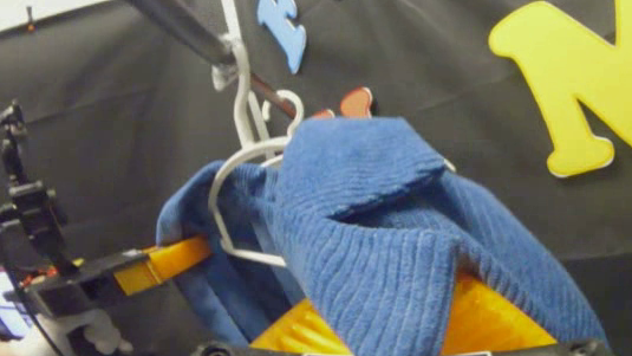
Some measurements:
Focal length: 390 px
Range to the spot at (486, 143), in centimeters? Around 58.4 cm.
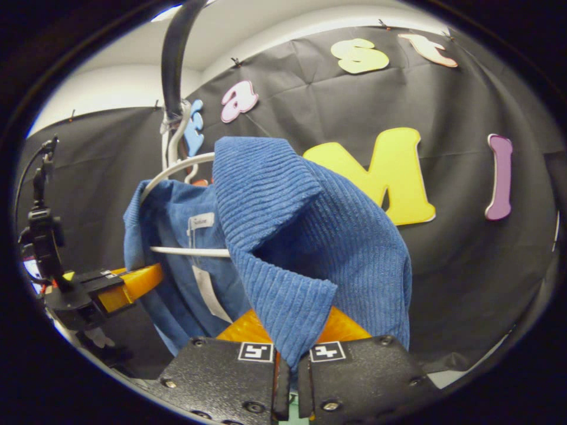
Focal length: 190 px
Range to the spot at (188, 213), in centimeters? Around 20.0 cm.
